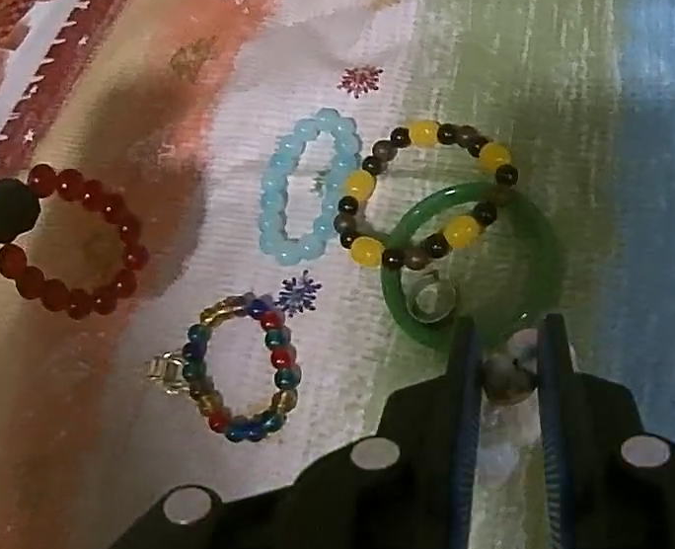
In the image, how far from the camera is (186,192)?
330 mm

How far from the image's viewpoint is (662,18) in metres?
0.25

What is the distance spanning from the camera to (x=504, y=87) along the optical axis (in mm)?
270

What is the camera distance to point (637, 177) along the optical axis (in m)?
0.23

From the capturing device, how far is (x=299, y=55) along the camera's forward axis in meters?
0.34

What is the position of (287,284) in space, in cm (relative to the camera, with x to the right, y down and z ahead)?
(-2.3, 0.5, 27.8)

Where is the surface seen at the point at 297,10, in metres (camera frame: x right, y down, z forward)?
(-0.031, -0.161, 0.354)

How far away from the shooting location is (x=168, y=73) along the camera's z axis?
38.3 cm

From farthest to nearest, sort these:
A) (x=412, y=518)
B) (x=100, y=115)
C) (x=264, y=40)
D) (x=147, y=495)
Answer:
(x=100, y=115) → (x=264, y=40) → (x=147, y=495) → (x=412, y=518)

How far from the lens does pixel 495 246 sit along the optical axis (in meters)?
0.24

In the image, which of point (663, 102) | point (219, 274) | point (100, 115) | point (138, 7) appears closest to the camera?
point (663, 102)

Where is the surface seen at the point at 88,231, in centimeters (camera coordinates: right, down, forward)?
(-15.5, -2.1, 35.1)

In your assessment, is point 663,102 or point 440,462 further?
point 663,102

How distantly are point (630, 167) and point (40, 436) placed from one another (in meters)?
0.33

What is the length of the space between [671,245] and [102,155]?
1.121 ft

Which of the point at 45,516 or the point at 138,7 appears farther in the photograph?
the point at 138,7

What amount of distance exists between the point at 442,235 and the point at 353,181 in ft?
0.19

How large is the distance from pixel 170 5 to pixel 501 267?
1.098 feet

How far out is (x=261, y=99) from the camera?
33.3cm

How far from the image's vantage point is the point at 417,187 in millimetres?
268

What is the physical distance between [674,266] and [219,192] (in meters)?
0.23

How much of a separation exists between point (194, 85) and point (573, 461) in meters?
0.34

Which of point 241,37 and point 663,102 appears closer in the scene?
point 663,102
